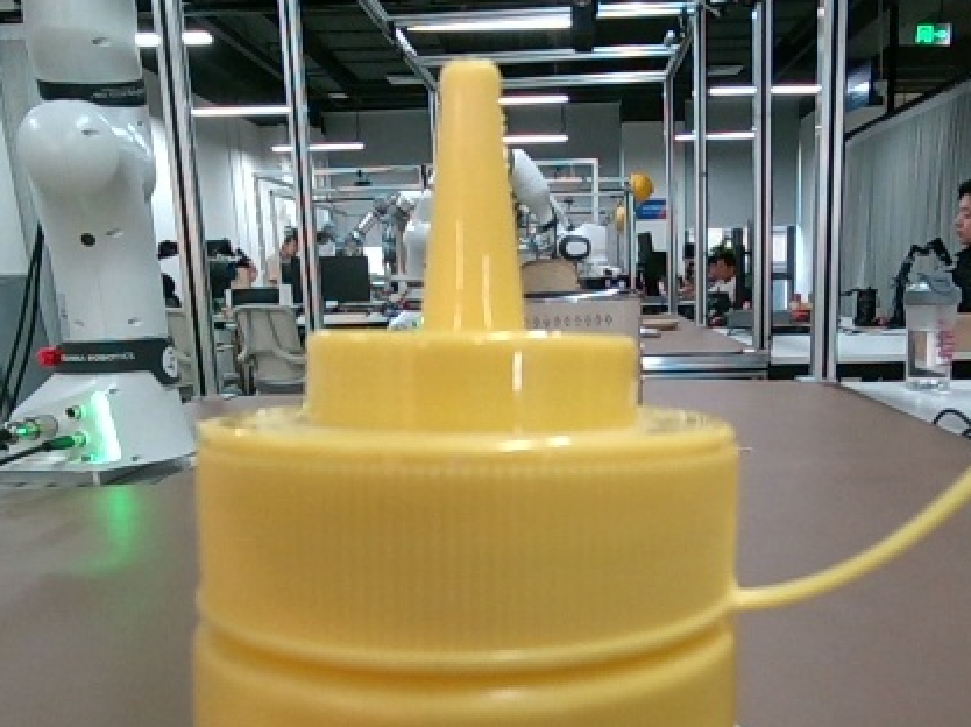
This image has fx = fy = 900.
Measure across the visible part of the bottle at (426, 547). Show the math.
Real size ≈ 5.2 cm
Edge pixels: (199, 547), (734, 547)
Size in the image = 734 - 199 = 535 px
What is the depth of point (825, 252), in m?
1.638
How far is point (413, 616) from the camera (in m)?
0.076
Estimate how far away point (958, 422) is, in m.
1.208
